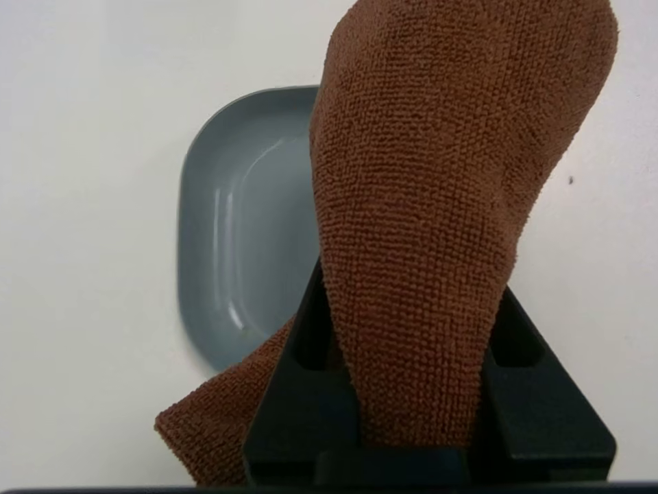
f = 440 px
Which one's further back, the towel at 430,206 or the dish at 238,227?
The dish
is the spot at 232,169 further away than 0.09 m from cam
Yep
The spot at 298,416 is how far from the spot at 524,326?
0.047 m
